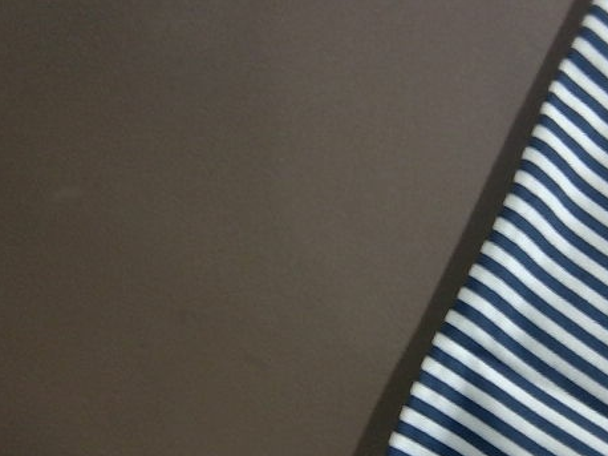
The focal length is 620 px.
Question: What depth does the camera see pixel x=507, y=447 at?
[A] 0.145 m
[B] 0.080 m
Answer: [A]

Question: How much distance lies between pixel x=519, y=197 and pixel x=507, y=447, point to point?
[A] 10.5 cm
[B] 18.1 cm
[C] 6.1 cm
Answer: [C]

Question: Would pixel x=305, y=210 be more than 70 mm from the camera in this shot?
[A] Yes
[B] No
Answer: [A]

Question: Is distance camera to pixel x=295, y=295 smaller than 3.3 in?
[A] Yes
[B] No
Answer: [B]

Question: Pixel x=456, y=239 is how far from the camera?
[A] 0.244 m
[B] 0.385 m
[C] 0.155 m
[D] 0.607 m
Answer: [C]

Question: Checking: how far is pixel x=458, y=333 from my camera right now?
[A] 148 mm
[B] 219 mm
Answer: [A]

